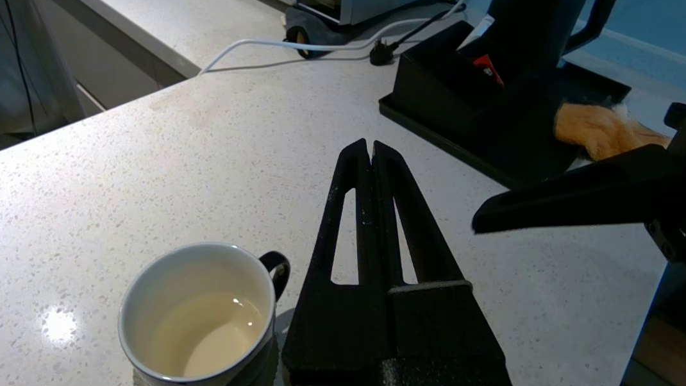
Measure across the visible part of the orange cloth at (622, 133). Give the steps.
Real span ≈ 14.9 cm
Edges: (554, 130), (665, 135)
Span in the image = √((665 − 554)² + (135 − 130)²) = 111 px
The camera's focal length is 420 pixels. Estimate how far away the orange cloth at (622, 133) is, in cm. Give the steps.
Depth = focal length × real span ÷ span in the image = 420 × 14.9 ÷ 111 = 56.4 cm
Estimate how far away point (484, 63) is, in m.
0.596
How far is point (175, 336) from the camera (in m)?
0.274
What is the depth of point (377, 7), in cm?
73.3
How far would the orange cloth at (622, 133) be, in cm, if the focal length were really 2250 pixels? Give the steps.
Depth = focal length × real span ÷ span in the image = 2250 × 14.9 ÷ 111 = 302.0 cm
